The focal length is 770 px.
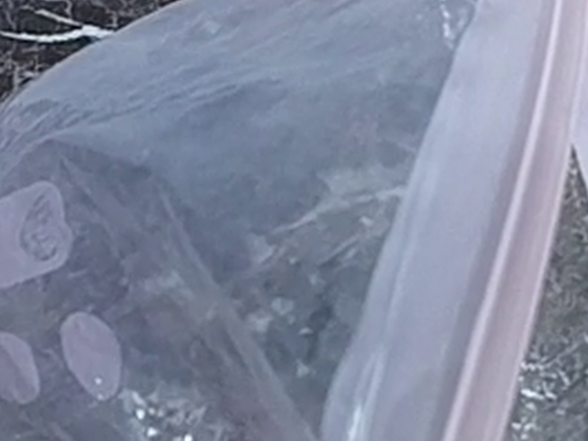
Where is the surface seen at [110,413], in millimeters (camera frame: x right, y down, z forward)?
(-80, 82, 317)

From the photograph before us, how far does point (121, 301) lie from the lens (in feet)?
1.06

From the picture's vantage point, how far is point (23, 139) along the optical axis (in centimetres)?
34.7

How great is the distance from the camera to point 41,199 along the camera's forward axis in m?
0.33

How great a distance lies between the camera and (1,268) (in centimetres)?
32.9

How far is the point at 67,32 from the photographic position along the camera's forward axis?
1.270 ft

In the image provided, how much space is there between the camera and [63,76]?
0.37 meters

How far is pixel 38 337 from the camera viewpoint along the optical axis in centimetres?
32.3

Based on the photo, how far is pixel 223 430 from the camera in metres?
0.32

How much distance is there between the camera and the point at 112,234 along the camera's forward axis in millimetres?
326

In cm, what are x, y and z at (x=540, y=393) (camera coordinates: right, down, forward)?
(11.7, 8.3, 34.7)
